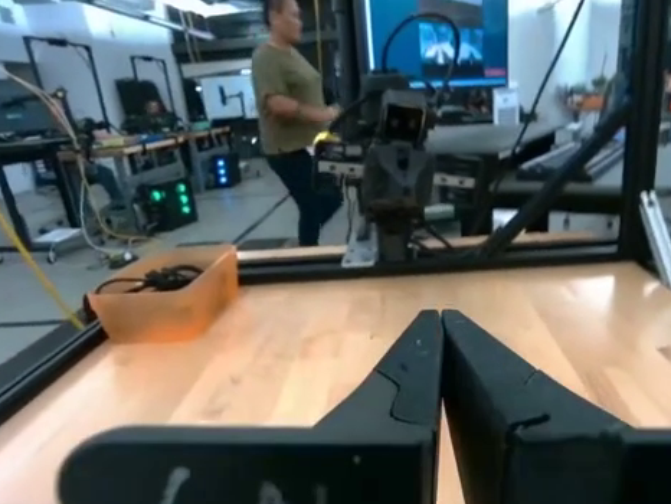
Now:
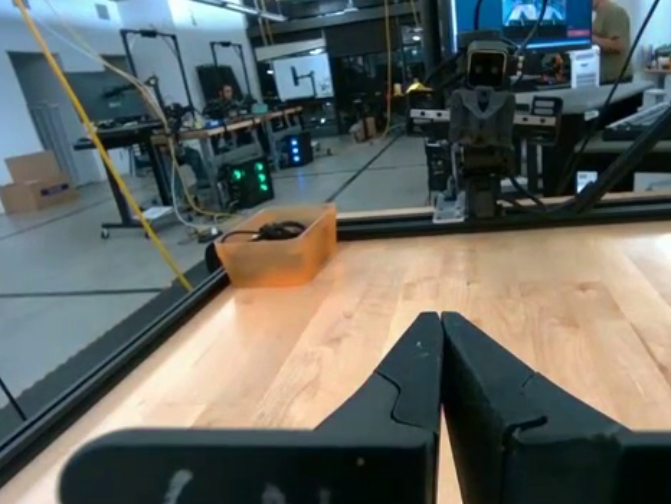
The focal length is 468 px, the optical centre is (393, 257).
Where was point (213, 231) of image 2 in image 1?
[127, 256]
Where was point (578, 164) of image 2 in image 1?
[493, 203]
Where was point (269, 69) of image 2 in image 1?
[197, 87]
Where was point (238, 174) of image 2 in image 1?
[157, 196]
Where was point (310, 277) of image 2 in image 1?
[202, 329]
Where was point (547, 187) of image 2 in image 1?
[464, 226]
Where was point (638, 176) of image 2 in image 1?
[552, 213]
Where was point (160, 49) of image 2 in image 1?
[71, 60]
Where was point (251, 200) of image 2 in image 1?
[171, 223]
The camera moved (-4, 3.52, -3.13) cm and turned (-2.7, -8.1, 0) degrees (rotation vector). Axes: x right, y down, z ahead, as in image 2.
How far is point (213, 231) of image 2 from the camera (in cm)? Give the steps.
In image 1: (127, 256)
Lens distortion: small
Corrected for the turn = (127, 256) rotated by (2.7, 8.1, 0) degrees = (208, 235)
Disparity in x = 208 - 213 = -5 px, too small to triangulate
Depth by eye ~ 404.7 cm
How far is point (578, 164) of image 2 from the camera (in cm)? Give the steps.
In image 1: (493, 203)
Lens distortion: small
Corrected for the turn = (493, 203) rotated by (2.7, 8.1, 0) degrees = (566, 178)
Disparity in y = 178 - 164 = 14 px
Pixels from centre = 178 - 257 = -79 px
Depth = (focal length * move down - pixels from centre * move ahead) / disparity = (468 * 3.52 - (-79) * (-3.13)) / 14 = (1647.36 - 247.27) / 14 = 1400.09 / 14 = 100.0 cm
